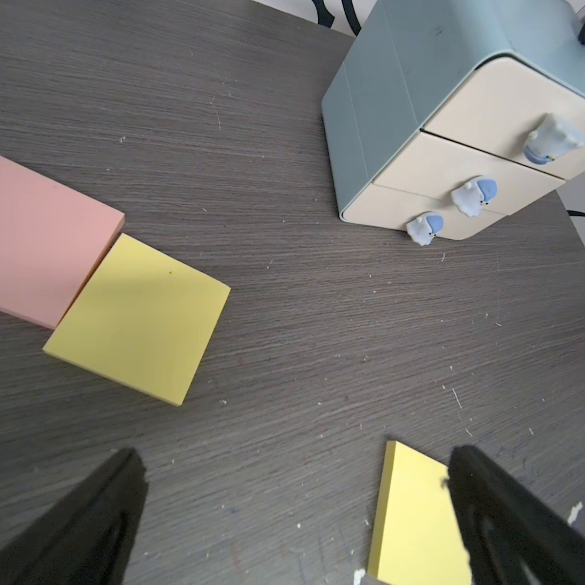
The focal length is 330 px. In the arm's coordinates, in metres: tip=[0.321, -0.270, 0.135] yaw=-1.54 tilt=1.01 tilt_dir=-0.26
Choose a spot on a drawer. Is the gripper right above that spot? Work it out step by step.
Drawer: at (504, 98)
Where the gripper would land: (203, 463)
Error right in the picture ≈ 0.131 m
Error up in the picture ≈ 0.188 m
Picture right, in the arm's axes = (cos(yaw), sin(yaw)) = (cos(-1.54), sin(-1.54)) = (0.031, -1.000)
Picture up, in the arm's axes = (-sin(yaw), cos(yaw)) = (1.000, 0.031)
Move = error right × picture right + error up × picture up = 0.131 × (0.031, -1.000) + 0.188 × (1.000, 0.031) = (0.192, -0.125) m
Target = tip + move = (0.321, -0.270) + (0.192, -0.125) = (0.513, -0.395) m
Distance to move = √(0.192² + (-0.125)²) = 0.229 m
Lined up (within 0.02 m)? 0.229 ≥ 0.02, so no
